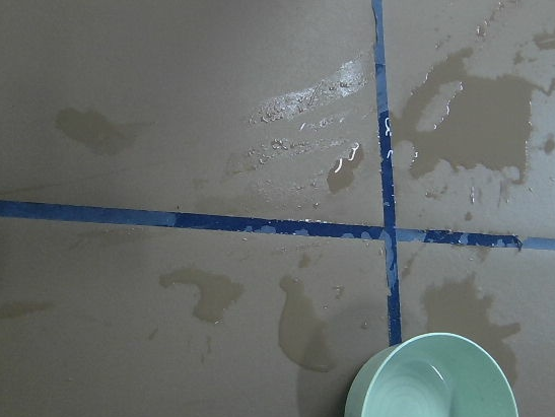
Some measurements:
Prompt: Report the depth value at the spot at <123, 342>. Tell me briefly.
Response: Estimated at 28.5 centimeters.

Prompt: how far away is the spot at <154, 278> from the camera in this shot
Tell me briefly.
Response: Roughly 29.8 centimeters from the viewpoint.

Prompt: Which is nearer in depth, the spot at <418, 21> or the spot at <141, 55>? Tell me briefly.
Response: The spot at <141, 55> is in front.

Prompt: So how much further back is the spot at <419, 274> than the spot at <247, 314>, then? Tell me briefly.
Response: Depth difference is 4.7 centimeters.

Prompt: Checking: how far is the spot at <198, 285> from my camera right now? Tell me briefly.
Response: Roughly 30.6 centimeters from the viewpoint.

Prompt: For the log: distance between the spot at <123, 342> and the spot at <198, 285>? Tell me briefly.
Response: 5.5 centimeters

Prompt: Not the pixel distance, the real one: how far is the spot at <154, 278> from the spot at <418, 21>? Tell me briefly.
Response: Around 30.9 centimeters.

